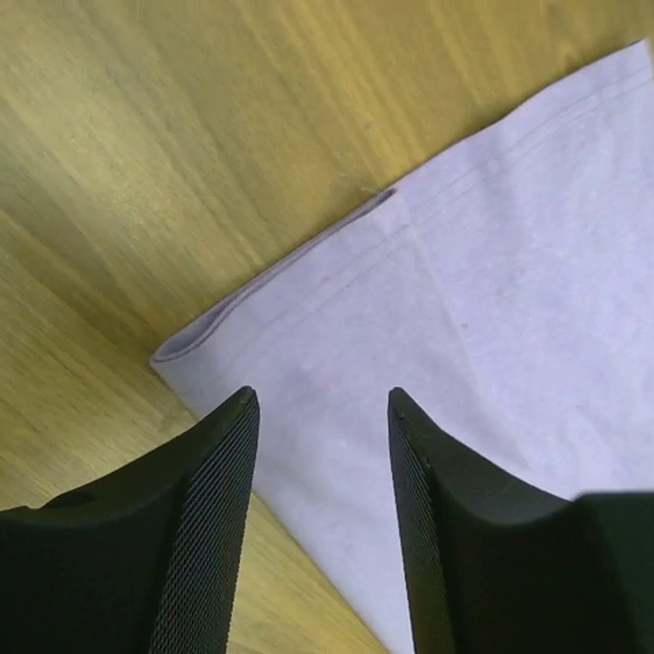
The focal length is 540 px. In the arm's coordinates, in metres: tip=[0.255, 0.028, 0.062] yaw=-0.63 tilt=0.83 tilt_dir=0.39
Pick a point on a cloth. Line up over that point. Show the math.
Cloth: pixel (519, 285)
Where the gripper would land: (258, 364)
Error right in the image ≈ 0.130 m
Error up in the image ≈ 0.020 m
Image right, in the arm's axes = (cos(yaw), sin(yaw)) = (cos(-0.63), sin(-0.63)) = (0.808, -0.589)
Image up, in the arm's axes = (-sin(yaw), cos(yaw)) = (0.589, 0.808)
Move = error right * image right + error up * image up = 0.130 * (0.808, -0.589) + 0.020 * (0.589, 0.808) = (0.117, -0.060) m
Target = tip + move = (0.255, 0.028) + (0.117, -0.060) = (0.372, -0.032) m
Length of the move = sqrt(0.117^2 + (-0.060)^2) = 0.131 m
Already lined up (within 0.02 m)? 0.131 >= 0.02, so no
